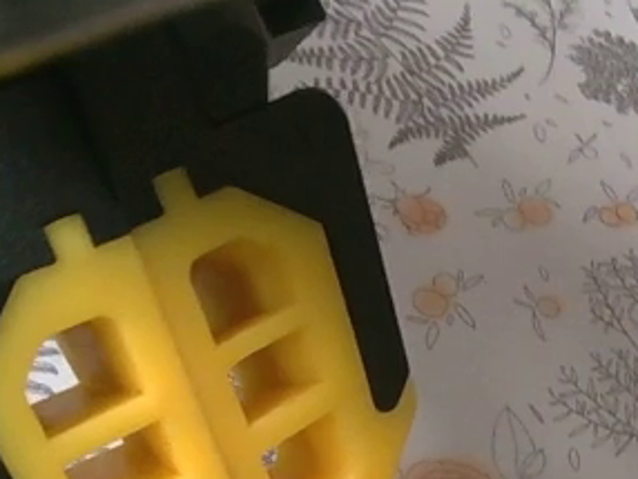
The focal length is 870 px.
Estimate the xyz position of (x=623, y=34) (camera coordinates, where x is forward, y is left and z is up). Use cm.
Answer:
(39.9, -13.8, 9.2)

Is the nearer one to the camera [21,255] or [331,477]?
[21,255]

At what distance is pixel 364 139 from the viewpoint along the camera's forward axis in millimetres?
345

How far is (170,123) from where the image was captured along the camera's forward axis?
3.37 inches

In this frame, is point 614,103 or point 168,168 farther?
point 614,103

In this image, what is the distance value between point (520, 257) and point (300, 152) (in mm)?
237

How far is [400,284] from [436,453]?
64 mm

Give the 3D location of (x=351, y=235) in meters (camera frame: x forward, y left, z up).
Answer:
(0.100, -0.004, 0.000)

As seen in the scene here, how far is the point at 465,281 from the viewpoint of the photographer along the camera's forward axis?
0.310 m

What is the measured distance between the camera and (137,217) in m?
0.085

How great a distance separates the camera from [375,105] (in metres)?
0.357

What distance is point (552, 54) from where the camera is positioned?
38.6 cm

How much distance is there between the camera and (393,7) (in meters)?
0.394

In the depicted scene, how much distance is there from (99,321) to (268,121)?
27 mm

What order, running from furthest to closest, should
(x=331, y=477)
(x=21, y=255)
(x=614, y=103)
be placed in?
(x=614, y=103) → (x=331, y=477) → (x=21, y=255)

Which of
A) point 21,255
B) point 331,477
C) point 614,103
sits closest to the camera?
point 21,255

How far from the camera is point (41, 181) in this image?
0.270 ft

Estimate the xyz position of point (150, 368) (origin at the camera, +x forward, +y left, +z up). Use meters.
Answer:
(0.089, 0.017, -0.013)

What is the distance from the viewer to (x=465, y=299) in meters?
0.305

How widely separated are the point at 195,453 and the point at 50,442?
0.015 meters

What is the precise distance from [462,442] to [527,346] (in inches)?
1.76

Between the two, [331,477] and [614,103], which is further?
[614,103]
